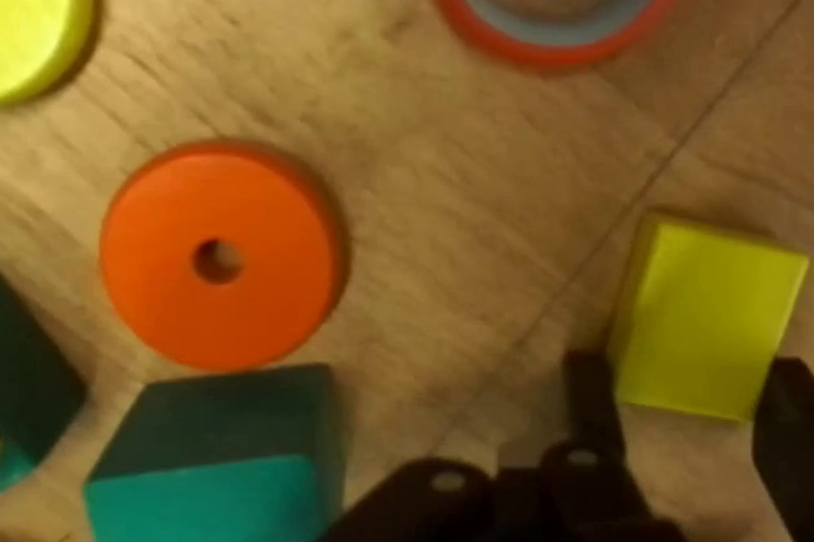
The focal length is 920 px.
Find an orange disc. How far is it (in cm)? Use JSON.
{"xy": [221, 229], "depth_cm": 14.3}
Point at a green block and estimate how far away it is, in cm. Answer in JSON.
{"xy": [215, 482], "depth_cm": 13.1}
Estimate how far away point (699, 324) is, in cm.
15.9
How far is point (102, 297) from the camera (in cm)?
15.4
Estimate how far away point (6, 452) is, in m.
0.132
